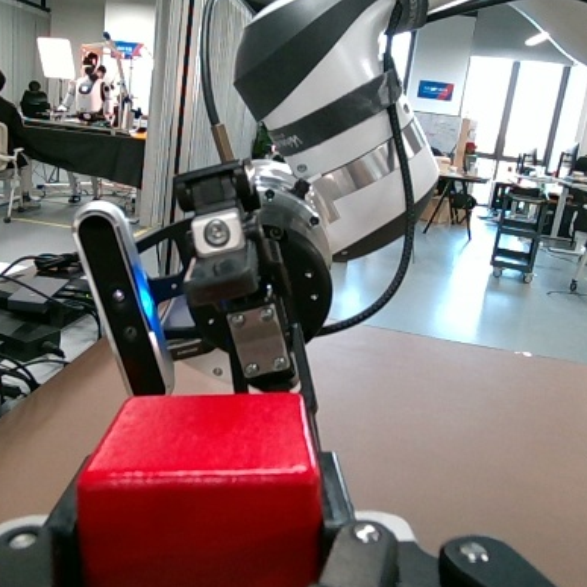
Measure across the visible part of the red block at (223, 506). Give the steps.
Actual size ≈ 5.1 cm
Edge pixels: (78, 506), (320, 506)
Apparent size = 320 - 78 = 242 px
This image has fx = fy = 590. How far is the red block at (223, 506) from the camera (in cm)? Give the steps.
Depth = focal length × actual size / apparent size = 590 × 5.1 / 242 = 12.4 cm
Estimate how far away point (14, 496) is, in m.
0.641
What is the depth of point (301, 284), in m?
0.351
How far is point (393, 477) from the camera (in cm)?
75.7
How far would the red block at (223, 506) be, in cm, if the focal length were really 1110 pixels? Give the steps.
Depth = focal length × actual size / apparent size = 1110 × 5.1 / 242 = 23.4 cm
